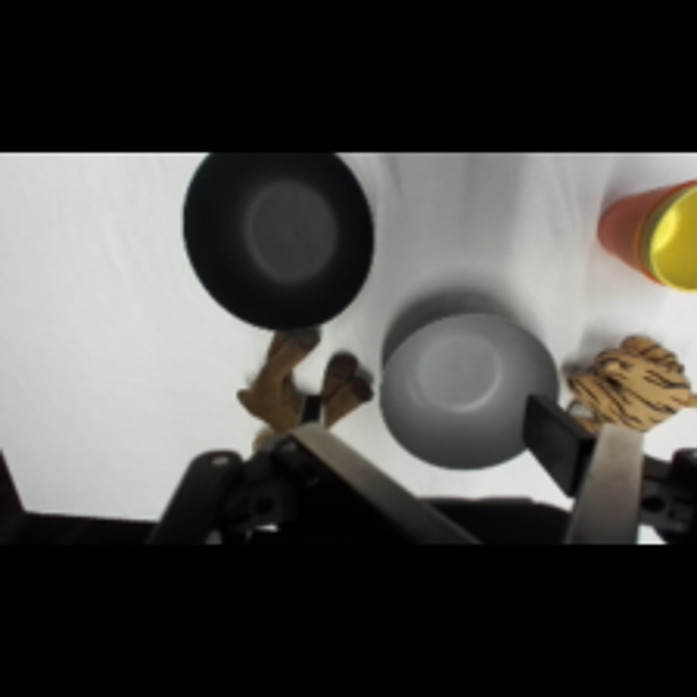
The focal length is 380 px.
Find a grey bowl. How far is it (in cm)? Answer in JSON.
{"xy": [455, 393], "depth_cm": 43.8}
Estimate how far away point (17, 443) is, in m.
0.531
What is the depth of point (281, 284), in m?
0.410
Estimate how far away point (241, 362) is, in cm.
45.4
